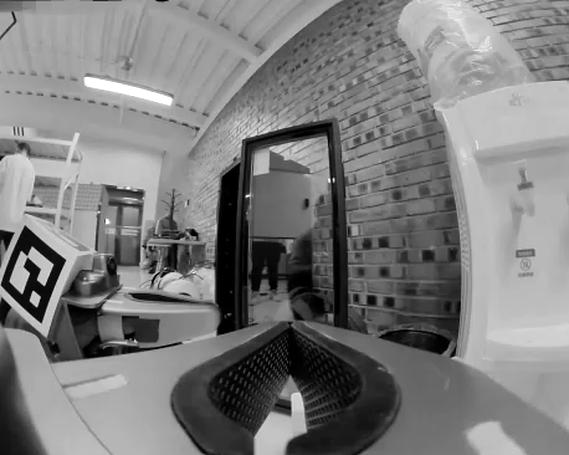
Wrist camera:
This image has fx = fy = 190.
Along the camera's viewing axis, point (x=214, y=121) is 2.5 metres out.
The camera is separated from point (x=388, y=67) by 0.7 metres.
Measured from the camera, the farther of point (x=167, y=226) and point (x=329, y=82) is point (x=167, y=226).
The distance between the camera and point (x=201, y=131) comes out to 2.9 metres.
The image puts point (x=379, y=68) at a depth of 0.7 metres.
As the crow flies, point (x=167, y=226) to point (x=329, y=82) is 3.0 metres.
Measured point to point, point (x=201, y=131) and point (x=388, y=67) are 3.0 metres apart.
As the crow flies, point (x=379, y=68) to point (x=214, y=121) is 2.5 metres.
